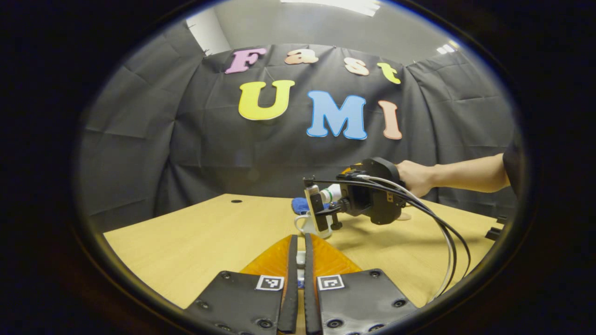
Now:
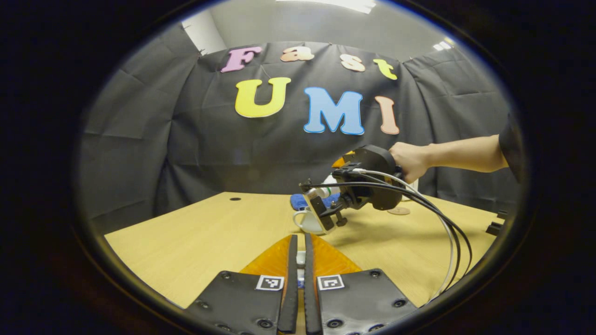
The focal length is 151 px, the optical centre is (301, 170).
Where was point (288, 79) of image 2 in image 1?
[292, 82]
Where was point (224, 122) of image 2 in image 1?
[227, 123]
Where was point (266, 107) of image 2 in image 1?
[269, 109]
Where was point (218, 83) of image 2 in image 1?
[221, 85]
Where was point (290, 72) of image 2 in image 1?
[294, 75]
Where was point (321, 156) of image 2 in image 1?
[323, 160]
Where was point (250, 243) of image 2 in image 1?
[250, 246]
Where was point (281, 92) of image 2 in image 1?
[285, 95]
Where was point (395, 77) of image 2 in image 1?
[398, 81]
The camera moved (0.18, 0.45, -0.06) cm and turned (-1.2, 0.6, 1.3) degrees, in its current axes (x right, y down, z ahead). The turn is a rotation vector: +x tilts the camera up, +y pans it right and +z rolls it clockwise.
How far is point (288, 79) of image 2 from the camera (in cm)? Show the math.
Match in image 1: (292, 82)
Lens distortion: too large to triangulate
Estimated depth ≈ 77.8 cm
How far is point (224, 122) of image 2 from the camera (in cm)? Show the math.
Match in image 1: (227, 123)
Lens distortion: too large to triangulate
Estimated depth ≈ 75.2 cm
